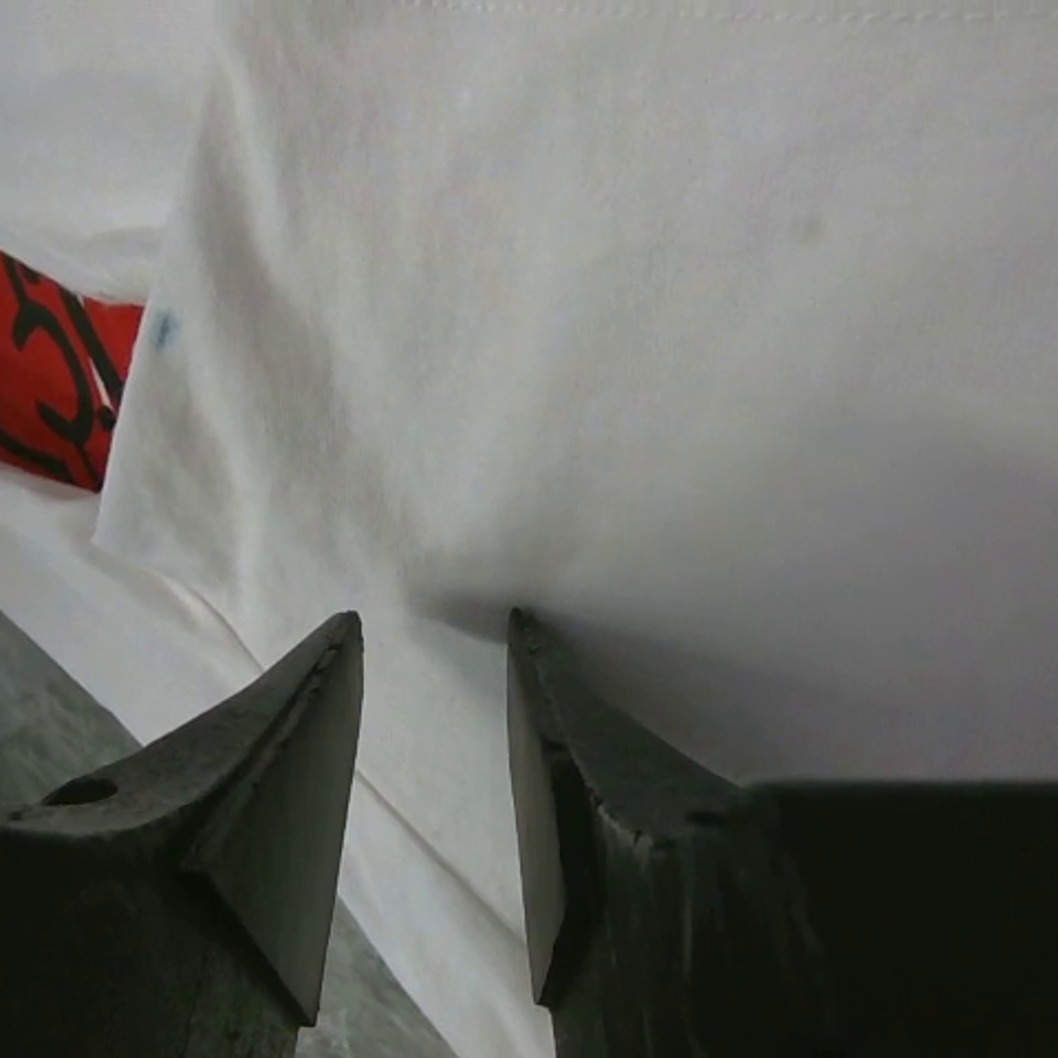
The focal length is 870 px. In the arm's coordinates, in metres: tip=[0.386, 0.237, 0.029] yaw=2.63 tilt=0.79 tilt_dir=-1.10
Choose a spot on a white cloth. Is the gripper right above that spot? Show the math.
White cloth: pixel (706, 331)
Going straight down, the gripper lands at: (479, 602)
Gap right in the image ~ 0.037 m
Gap up in the image ~ 0.056 m
Image right, in the arm's axes = (cos(yaw), sin(yaw)) = (cos(2.63), sin(2.63)) = (-0.872, 0.490)
Image up, in the arm's axes = (-sin(yaw), cos(yaw)) = (-0.490, -0.872)
Move = gap right * image right + gap up * image up = 0.037 * (-0.872, 0.490) + 0.056 * (-0.490, -0.872) = (-0.060, -0.031) m
New position = tip + move = (0.386, 0.237) + (-0.060, -0.031) = (0.326, 0.206) m
Distance to move = sqrt((-0.060)**2 + (-0.031)**2) = 0.068 m
Lined up (within 0.02 m)? 0.068 >= 0.02, so no
